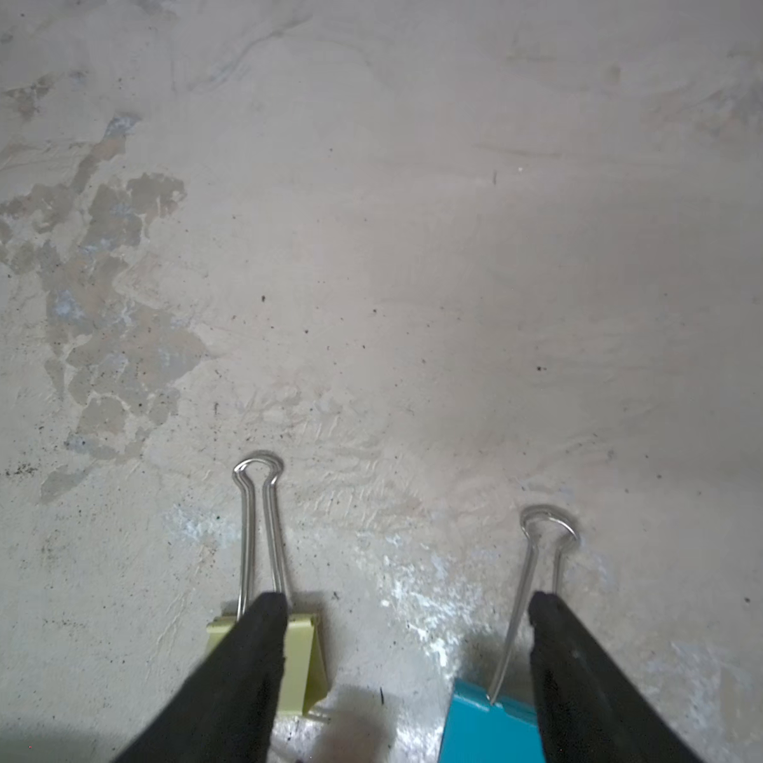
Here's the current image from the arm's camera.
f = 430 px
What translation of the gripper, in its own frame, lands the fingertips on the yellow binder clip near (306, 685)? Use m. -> Shift 0.040 meters to the left, 0.087 meters down and 0.037 meters forward.
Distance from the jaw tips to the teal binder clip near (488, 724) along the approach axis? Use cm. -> That'd be 2.3 centimeters.
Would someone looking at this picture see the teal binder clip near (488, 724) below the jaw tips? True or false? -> True.
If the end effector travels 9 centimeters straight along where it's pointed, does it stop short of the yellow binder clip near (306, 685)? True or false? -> false
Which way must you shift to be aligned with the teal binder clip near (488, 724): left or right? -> Right, no doubt.
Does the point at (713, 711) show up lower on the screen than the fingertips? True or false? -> True.
